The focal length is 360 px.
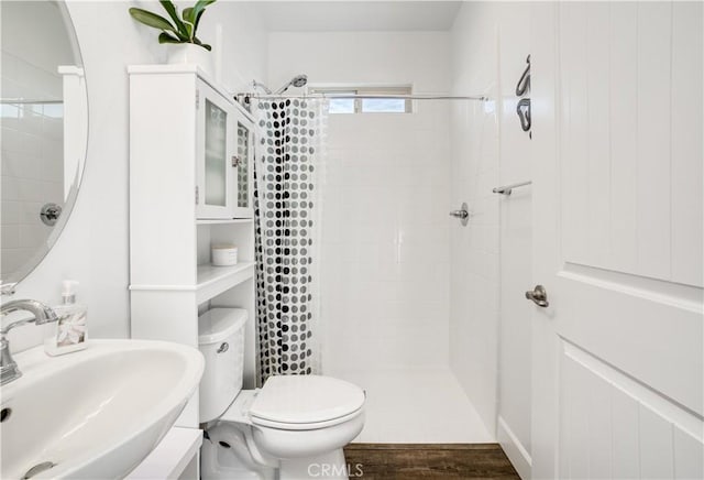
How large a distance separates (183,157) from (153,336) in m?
0.59

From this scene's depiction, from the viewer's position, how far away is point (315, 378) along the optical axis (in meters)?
1.66

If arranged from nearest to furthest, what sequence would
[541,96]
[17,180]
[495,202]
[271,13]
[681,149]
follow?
[681,149]
[17,180]
[541,96]
[495,202]
[271,13]

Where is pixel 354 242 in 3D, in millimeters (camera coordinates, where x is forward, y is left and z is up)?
(2811, -22, -22)

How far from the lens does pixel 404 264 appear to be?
281cm

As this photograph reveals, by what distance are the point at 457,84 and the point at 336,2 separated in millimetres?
1013

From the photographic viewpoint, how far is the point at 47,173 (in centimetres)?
89

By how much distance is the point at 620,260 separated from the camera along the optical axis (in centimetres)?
68

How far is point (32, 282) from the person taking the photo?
857mm

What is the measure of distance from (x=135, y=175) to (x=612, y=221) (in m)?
1.31

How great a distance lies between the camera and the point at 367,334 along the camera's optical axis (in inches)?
111

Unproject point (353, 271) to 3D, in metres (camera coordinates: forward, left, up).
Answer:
(2.81, -0.01, -0.25)

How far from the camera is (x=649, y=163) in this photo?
0.61 meters

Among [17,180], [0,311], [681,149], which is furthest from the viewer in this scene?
[17,180]

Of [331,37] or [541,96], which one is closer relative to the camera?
[541,96]

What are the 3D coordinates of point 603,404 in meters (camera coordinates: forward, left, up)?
(0.74, -0.52, -0.34)

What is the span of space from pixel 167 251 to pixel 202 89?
56 centimetres

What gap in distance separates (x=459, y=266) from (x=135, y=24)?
2.21 meters

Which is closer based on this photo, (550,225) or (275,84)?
(550,225)

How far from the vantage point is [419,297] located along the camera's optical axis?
9.22 feet

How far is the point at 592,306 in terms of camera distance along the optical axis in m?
0.77

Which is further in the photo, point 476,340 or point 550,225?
point 476,340

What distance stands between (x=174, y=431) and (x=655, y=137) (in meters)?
1.43
